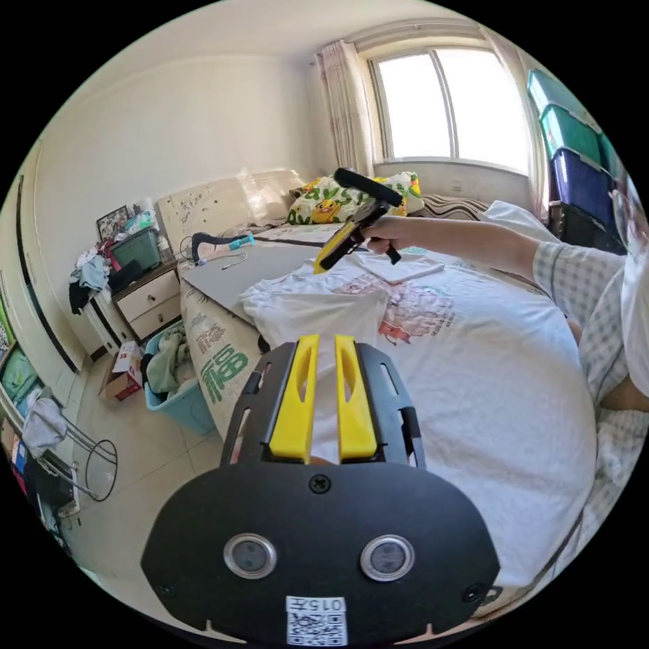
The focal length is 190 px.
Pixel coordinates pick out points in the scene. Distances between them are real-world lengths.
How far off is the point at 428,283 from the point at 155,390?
3.344ft

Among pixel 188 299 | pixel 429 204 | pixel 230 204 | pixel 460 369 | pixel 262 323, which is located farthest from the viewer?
pixel 230 204

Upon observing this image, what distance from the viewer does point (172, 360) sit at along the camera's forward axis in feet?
1.992

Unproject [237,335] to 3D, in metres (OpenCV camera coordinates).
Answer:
(-0.187, 0.023, 0.391)

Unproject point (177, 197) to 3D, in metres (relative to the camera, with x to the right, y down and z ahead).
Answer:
(-1.480, -1.297, 1.372)

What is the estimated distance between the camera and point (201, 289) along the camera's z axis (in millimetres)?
655

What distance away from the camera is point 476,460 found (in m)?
0.133

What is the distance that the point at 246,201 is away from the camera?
72.33 inches

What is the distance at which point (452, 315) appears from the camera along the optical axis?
0.324m

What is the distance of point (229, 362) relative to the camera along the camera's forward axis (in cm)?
33.0

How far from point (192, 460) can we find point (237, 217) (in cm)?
218.7

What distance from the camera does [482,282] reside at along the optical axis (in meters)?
0.405

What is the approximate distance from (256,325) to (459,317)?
40.4 cm

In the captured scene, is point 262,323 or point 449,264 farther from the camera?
point 449,264

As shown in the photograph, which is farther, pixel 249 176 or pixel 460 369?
pixel 249 176

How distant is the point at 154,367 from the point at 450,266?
113.3 cm

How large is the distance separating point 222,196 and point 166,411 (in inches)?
83.41

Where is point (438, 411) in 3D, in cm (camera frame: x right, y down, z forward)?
(13.7, 10.4, 19.5)

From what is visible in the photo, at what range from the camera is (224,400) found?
0.881ft

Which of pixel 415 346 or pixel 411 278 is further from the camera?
pixel 411 278

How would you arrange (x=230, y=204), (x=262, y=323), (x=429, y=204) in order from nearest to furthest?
(x=262, y=323) < (x=429, y=204) < (x=230, y=204)

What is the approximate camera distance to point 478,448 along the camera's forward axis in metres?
0.142

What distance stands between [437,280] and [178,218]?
222.1 cm
